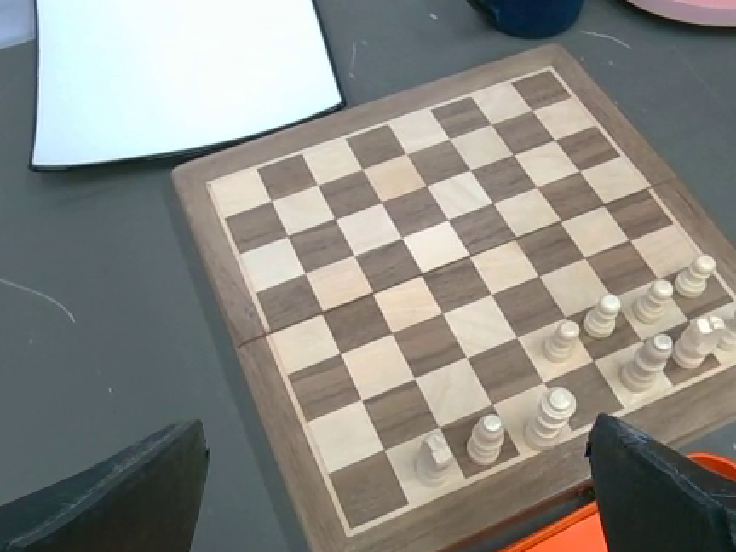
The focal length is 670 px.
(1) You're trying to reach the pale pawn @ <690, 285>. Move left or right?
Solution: Right
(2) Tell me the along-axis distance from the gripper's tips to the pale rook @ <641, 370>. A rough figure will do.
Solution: 5 inches
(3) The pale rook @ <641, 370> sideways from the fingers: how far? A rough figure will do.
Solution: 5 inches right
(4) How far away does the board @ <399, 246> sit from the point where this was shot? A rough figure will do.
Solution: 15 inches
